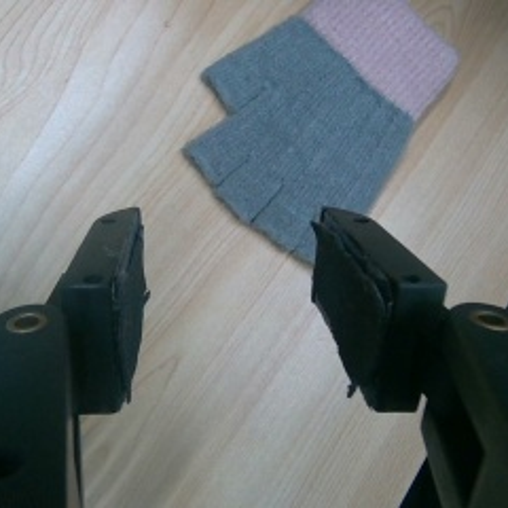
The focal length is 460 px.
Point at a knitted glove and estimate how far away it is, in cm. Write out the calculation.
Pixel: (329, 87)
Endpoints: (254, 43), (386, 174)
Apparent span = √((386 - 254)² + (174 - 43)²) = 186 px
True span ≈ 10.0 cm
Distance from the camera = focal length · true span / apparent span = 460 · 10.0 / 186 = 24.7 cm
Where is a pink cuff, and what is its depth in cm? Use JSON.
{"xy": [375, 30], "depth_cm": 26.4}
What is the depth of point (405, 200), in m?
0.245
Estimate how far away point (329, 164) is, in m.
0.238
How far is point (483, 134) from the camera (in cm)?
26.3
